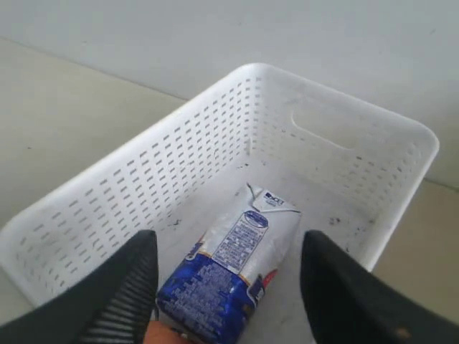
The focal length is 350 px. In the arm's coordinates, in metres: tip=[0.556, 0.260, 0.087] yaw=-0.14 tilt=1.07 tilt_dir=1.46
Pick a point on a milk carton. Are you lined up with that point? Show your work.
Milk carton: at (229, 269)
Going straight down, the gripper lands at: (235, 326)
Offset right in the picture ≈ -0.003 m
Offset up in the picture ≈ 0.027 m
Picture right, in the arm's axes = (cos(yaw), sin(yaw)) = (cos(-0.14), sin(-0.14)) = (0.990, -0.140)
Picture up, in the arm's axes = (-sin(yaw), cos(yaw)) = (0.140, 0.990)
Move = offset right * picture right + offset up * picture up = -0.003 * (0.990, -0.140) + 0.027 * (0.140, 0.990) = (0.001, 0.027) m
Target = tip + move = (0.556, 0.260) + (0.001, 0.027) = (0.557, 0.287) m
Length of the move = sqrt(0.001^2 + 0.027^2) = 0.027 m
Lined up (within 0.02 m)? 0.027 >= 0.02, so no
